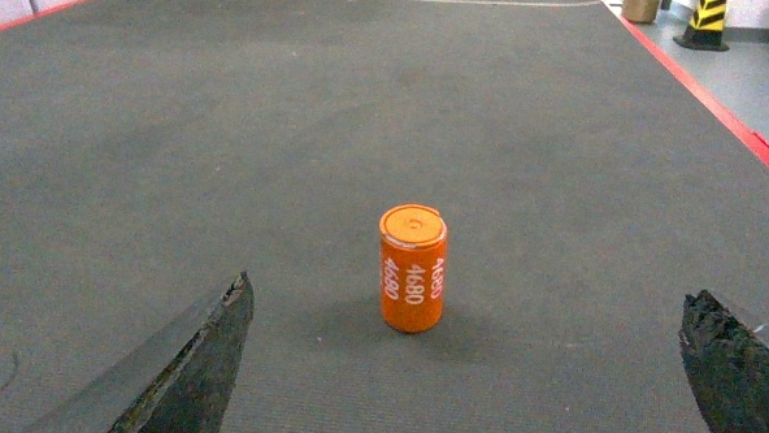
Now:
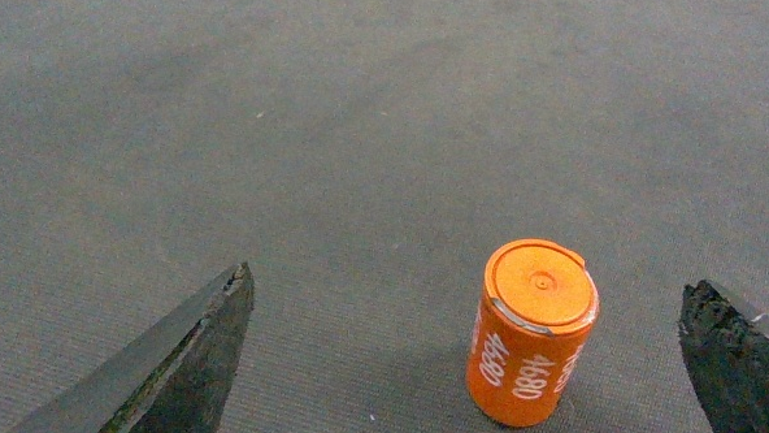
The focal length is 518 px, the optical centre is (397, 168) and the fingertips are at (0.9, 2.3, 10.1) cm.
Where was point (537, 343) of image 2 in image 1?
[411, 256]
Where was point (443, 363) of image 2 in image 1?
[365, 305]
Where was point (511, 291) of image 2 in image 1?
[395, 230]
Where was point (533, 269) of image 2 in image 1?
[408, 219]
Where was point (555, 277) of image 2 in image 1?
[421, 221]
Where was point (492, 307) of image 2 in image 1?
[385, 239]
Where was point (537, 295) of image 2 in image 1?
[410, 231]
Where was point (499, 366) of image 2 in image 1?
[395, 281]
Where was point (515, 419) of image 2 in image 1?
[412, 325]
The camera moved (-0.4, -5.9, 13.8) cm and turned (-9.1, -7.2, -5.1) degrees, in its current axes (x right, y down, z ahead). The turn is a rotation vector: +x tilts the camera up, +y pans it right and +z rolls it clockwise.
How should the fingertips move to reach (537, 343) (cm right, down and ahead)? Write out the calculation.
Match in image 1: (411, 256)
Lens distortion: small
Corrected for the turn = (411, 256) rotated by (9.1, 7.2, 5.1) degrees = (472, 177)
Disparity in y = 177 - 343 = -166 px
Pixels from centre = 177 - 168 = 9 px
Depth = (focal length * move down - pixels from centre * move ahead) / disparity = (518 * (-5.9) - 9 * 13.8) / (-166) = (-3056.2 - 124.2) / (-166) = -3180.4 / (-166) = 19.2 cm
Right of the camera = (x - centre x) * depth / focal length = (537 - 397) * 19.2 / 518 = 5.2 cm
Down from the camera = (y - centre y) * depth / focal length = (343 - 168) * 19.2 / 518 = 6.5 cm
From the fingertips = (right, down, depth) - fingertips = (5.2, 6.5, 19.2) - (0.9, 2.3, 10.1) = (4.3, 4.2, 9.1) cm
Between the fingers? no
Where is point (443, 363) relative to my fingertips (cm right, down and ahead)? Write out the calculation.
Match in image 1: (365, 305)
Lens distortion: small
Corrected for the turn = (365, 305) rotated by (9.1, 7.2, 5.1) degrees = (422, 219)
Disparity in y = 219 - 363 = -144 px
Pixels from centre = 219 - 168 = 51 px
Depth = (focal length * move down - pixels from centre * move ahead) / disparity = (518 * (-5.9) - 51 * 13.8) / (-144) = (-3056.2 - 703.8) / (-144) = -3760 / (-144) = 26.1 cm
Right of the camera = (x - centre x) * depth / focal length = (443 - 397) * 26.1 / 518 = 2.3 cm
Down from the camera = (y - centre y) * depth / focal length = (363 - 168) * 26.1 / 518 = 9.8 cm
From the fingertips = (right, down, depth) - fingertips = (2.3, 9.8, 26.1) - (0.9, 2.3, 10.1) = (1.4, 7.5, 16.0) cm
Between the fingers? no
